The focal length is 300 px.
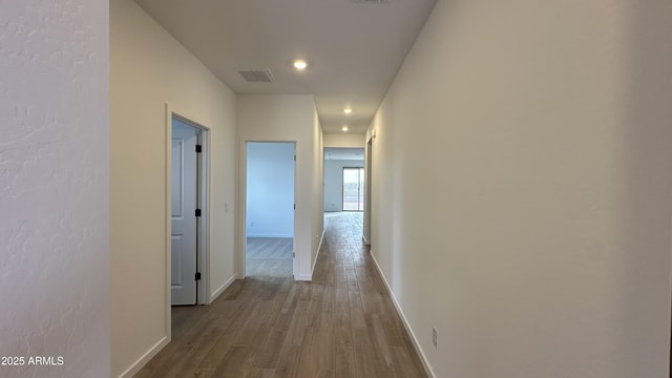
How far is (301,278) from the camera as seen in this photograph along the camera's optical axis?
4.37 m

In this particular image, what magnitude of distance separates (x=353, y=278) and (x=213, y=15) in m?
3.68

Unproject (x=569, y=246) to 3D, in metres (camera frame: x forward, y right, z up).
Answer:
(0.84, 0.65, -0.16)

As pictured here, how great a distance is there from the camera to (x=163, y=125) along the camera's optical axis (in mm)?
2486

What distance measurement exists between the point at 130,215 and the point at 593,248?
2499 mm

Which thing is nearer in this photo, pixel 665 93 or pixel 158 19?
pixel 665 93

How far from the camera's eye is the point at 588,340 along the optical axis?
2.57 feet

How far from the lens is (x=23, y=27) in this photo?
1.67 ft

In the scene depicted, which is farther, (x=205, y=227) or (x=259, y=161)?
(x=259, y=161)

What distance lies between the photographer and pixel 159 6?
215 centimetres

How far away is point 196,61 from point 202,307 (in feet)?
8.73

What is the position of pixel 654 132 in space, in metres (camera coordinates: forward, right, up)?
(0.64, 0.67, 0.12)

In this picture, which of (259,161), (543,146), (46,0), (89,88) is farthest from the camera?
(259,161)

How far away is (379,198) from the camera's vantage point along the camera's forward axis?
4.83m

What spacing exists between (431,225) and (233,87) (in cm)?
320

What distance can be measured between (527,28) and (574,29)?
0.80ft

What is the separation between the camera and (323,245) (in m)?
7.00

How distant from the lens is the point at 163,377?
2152 mm

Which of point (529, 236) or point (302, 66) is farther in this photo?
point (302, 66)

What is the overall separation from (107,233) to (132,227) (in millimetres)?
1657

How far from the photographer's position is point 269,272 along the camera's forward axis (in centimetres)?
483

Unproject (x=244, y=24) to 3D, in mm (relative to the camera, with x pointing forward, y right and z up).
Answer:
(2385, -726, 1298)

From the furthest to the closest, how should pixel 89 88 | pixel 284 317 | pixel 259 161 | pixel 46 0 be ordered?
pixel 259 161 → pixel 284 317 → pixel 89 88 → pixel 46 0
